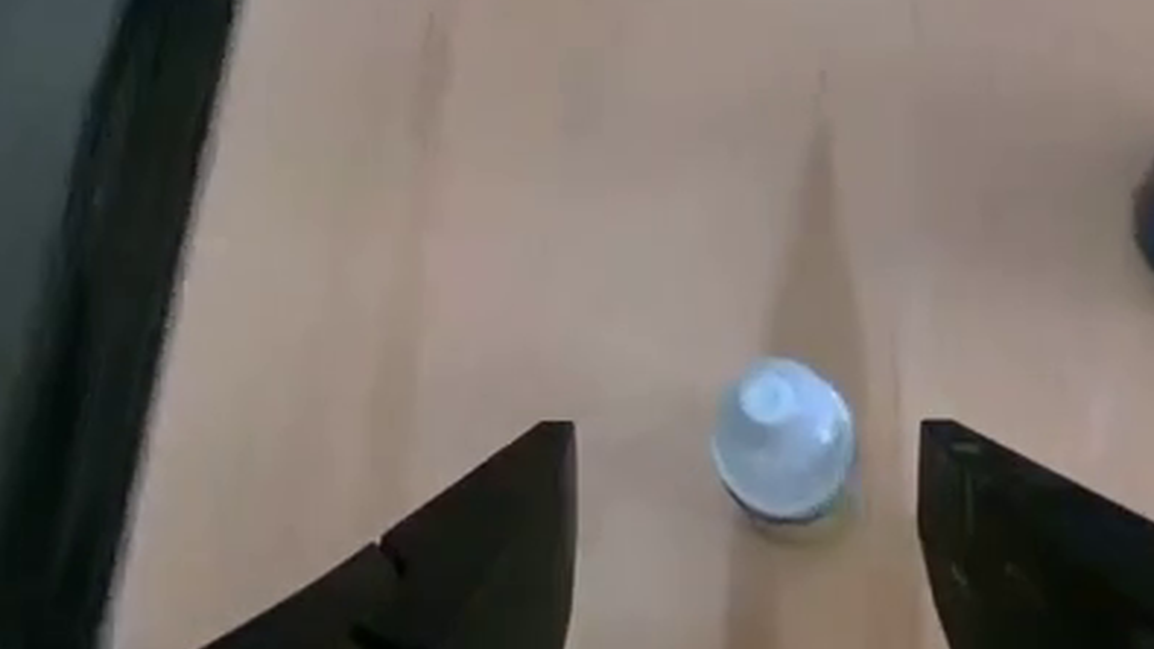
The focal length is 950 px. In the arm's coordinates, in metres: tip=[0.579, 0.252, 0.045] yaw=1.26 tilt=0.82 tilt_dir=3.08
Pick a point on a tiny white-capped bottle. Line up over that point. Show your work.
Tiny white-capped bottle: at (781, 445)
Where the gripper would land: (761, 457)
Offset right in the image: about 0.002 m
Offset up in the image: about 0.001 m
Image right, in the arm's axes = (cos(yaw), sin(yaw)) = (cos(1.26), sin(1.26)) = (0.306, 0.952)
Image up, in the arm's axes = (-sin(yaw), cos(yaw)) = (-0.952, 0.306)
Move = offset right * image right + offset up * image up = 0.002 * (0.306, 0.952) + 0.001 * (-0.952, 0.306) = (0.000, 0.002) m
Goal = tip + move = (0.579, 0.252) + (0.000, 0.002) = (0.579, 0.254) m
Distance to move = sqrt(0.000^2 + 0.002^2) = 0.002 m
Lined up already (within 0.02 m)? 0.002 < 0.02, so yes
